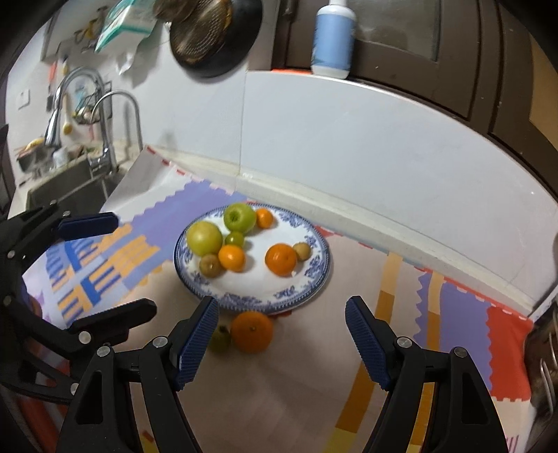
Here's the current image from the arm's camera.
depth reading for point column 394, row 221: 31 centimetres
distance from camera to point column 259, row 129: 33 centimetres
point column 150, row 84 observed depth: 37 centimetres
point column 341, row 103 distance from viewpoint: 25 centimetres
